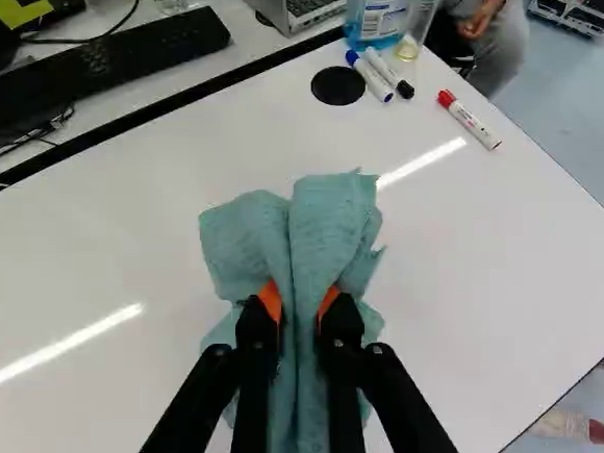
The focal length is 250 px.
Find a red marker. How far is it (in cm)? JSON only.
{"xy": [448, 100], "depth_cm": 38.3}
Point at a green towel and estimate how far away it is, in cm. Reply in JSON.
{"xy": [308, 243], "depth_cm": 13.1}
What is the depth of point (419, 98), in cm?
40.2
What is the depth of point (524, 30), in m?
0.81
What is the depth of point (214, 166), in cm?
36.6
